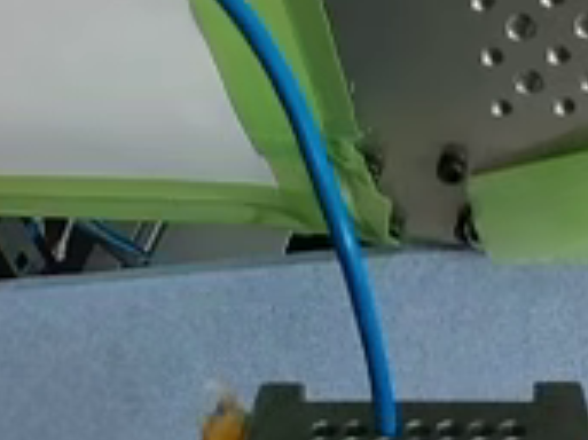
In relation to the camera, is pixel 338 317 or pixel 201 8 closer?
pixel 201 8

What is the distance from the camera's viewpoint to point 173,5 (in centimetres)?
34.0

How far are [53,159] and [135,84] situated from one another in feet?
0.229

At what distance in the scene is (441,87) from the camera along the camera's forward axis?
0.331 m

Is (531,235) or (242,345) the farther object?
(242,345)

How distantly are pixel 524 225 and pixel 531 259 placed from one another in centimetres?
2.0

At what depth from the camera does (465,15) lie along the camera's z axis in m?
0.308

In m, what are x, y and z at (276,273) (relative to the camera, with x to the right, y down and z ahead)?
(-0.007, 0.021, 0.406)

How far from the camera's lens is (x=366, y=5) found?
31.7 cm

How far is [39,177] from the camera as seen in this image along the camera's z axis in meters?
0.441

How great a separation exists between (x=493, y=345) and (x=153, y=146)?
0.511 ft

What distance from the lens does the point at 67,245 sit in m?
1.002

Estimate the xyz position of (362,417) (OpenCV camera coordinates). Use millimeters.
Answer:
(8, 23, 119)

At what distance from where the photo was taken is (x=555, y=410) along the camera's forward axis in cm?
11.8

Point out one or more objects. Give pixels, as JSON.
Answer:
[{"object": "blue cable", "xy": [331, 177]}]

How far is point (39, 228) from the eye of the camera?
974 mm

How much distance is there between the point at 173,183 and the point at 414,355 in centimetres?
12.0
